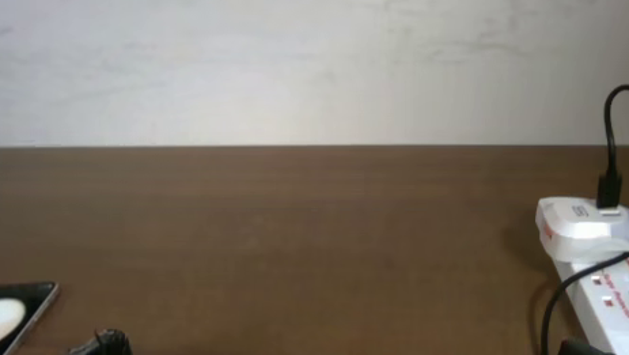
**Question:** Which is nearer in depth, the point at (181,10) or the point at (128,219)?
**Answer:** the point at (128,219)

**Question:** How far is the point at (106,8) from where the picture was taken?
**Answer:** 603 millimetres

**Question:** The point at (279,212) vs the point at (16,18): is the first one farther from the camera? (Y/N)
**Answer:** N

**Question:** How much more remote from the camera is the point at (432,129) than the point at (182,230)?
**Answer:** 136 millimetres

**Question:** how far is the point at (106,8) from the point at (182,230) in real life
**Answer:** 335 millimetres

